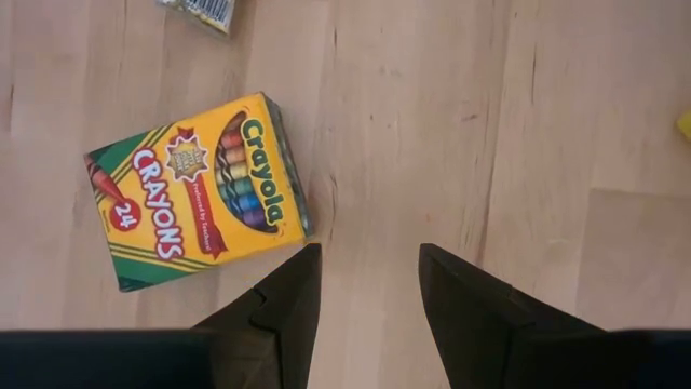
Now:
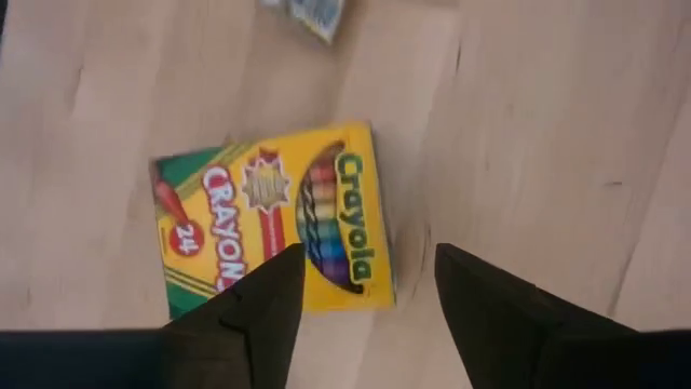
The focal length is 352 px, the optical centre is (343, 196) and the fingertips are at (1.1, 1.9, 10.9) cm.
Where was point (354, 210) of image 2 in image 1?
[262, 166]
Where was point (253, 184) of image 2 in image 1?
[176, 159]
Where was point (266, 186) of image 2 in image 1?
[187, 158]
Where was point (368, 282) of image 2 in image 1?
[281, 222]
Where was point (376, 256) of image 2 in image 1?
[284, 200]
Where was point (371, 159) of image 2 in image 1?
[269, 122]
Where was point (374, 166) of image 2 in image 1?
[271, 127]
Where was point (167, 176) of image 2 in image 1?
[102, 165]
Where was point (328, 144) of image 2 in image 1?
[233, 115]
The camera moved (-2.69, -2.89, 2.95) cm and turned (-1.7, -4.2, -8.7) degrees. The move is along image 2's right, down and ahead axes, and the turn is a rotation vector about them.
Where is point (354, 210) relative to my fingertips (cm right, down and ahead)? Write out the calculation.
Match in image 1: (262, 166)
Lens distortion: small
Without the rotation = (262, 166) rotated by (1.7, 4.2, 8.7) degrees = (295, 146)
Disparity in y = 146 - 210 = -64 px
Pixels from centre = 146 - 196 = -50 px
Depth = (focal length × move down - pixels from centre × move ahead) / disparity = (352 × (-2.89) - (-50) × 2.95) / (-64) = (-1017.28 - (-147.5)) / (-64) = -869.78 / (-64) = 13.6 cm
Right of the camera = (x - centre x) × depth / focal length = (354 - 343) × 13.6 / 352 = 0.4 cm
Down from the camera = (y - centre y) × depth / focal length = (210 - 196) × 13.6 / 352 = 0.5 cm
Offset = (right, down, depth) - fingertips = (0.4, 0.5, 13.6) - (1.1, 1.9, 10.9) = (-0.7, -1.4, 2.7) cm
Is that point where the fingertips would close? no
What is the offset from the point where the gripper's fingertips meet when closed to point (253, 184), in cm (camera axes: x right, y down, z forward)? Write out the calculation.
Match in image 1: (176, 159)
Lens distortion: small
Without the rotation = (176, 159) rotated by (1.7, 4.2, 8.7) degrees = (214, 127)
Disparity in y = 127 - 184 = -57 px
Pixels from centre = 127 - 196 = -69 px
Depth = (focal length × move down - pixels from centre × move ahead) / disparity = (352 × (-2.89) - (-69) × 2.95) / (-57) = (-1017.28 - (-203.55)) / (-57) = -813.73 / (-57) = 14.3 cm
Right of the camera = (x - centre x) × depth / focal length = (253 - 343) × 14.3 / 352 = -3.7 cm
Down from the camera = (y - centre y) × depth / focal length = (184 - 196) × 14.3 / 352 = -0.5 cm
Offset = (right, down, depth) - fingertips = (-3.7, -0.5, 14.3) - (1.1, 1.9, 10.9) = (-4.8, -2.4, 3.4) cm
Is that point where the fingertips would close? no
